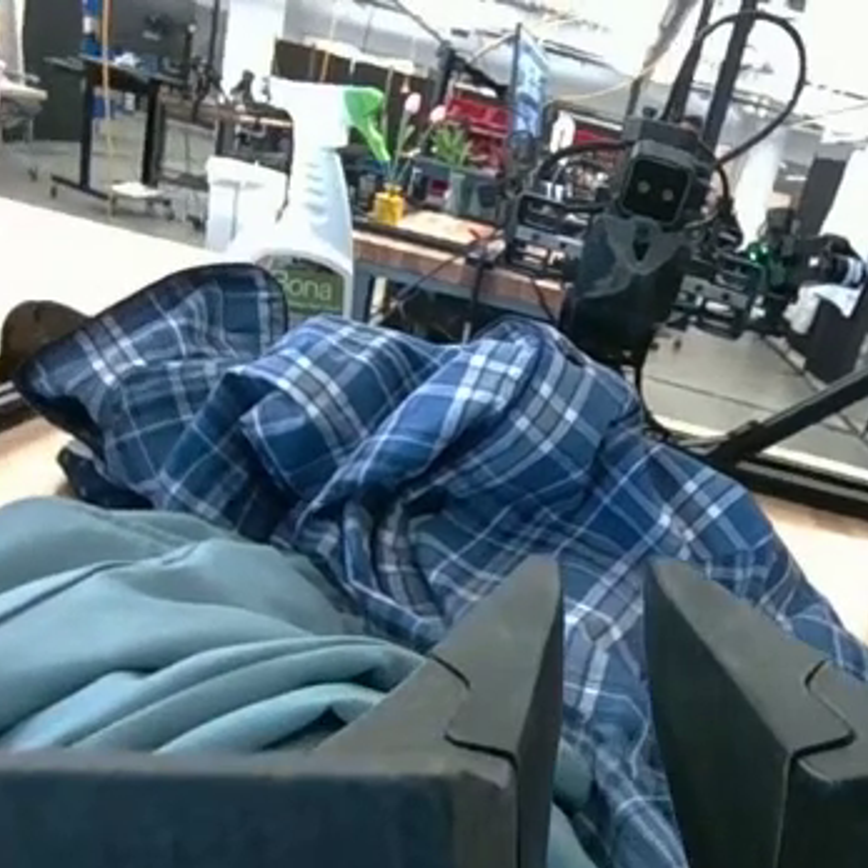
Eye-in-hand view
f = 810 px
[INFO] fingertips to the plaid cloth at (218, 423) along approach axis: 26.7 cm.
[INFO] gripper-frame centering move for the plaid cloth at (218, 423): 16.2 cm to the left; 6.0 cm down.
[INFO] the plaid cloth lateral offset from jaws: 16.2 cm to the left.
